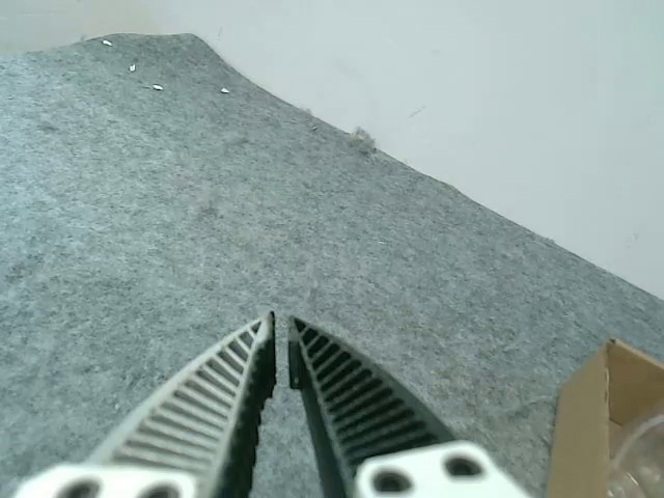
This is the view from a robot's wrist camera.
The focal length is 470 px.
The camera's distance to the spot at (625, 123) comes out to 15.4 in.
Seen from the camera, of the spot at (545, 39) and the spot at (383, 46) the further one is the spot at (383, 46).
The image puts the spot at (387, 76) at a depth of 18.8 in.
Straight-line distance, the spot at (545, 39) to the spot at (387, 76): 5.8 in.
